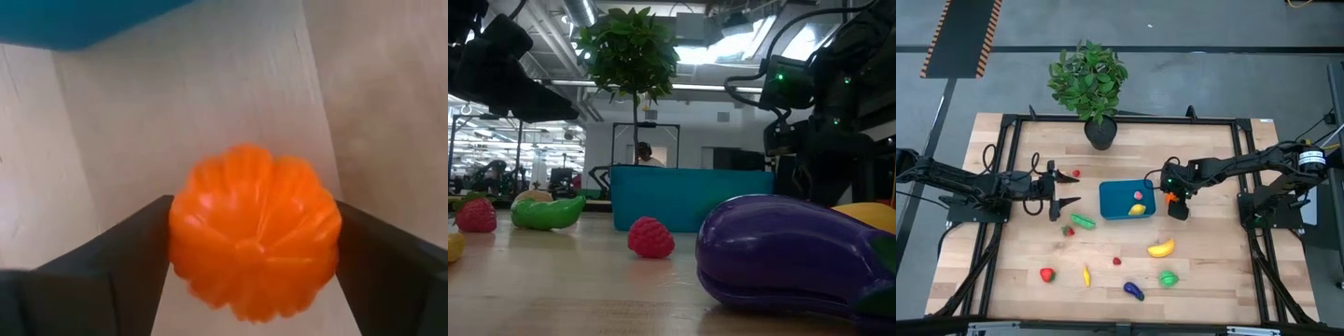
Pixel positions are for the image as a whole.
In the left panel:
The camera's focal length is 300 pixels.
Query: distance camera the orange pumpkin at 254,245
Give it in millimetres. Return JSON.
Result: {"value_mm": 80}
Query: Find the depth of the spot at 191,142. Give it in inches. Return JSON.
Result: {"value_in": 4.5}
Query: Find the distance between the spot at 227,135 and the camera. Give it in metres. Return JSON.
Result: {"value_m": 0.111}
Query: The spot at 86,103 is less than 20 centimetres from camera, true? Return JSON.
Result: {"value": true}
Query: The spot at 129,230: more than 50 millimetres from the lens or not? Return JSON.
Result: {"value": true}
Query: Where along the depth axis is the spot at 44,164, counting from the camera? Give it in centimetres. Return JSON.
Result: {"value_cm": 12.0}
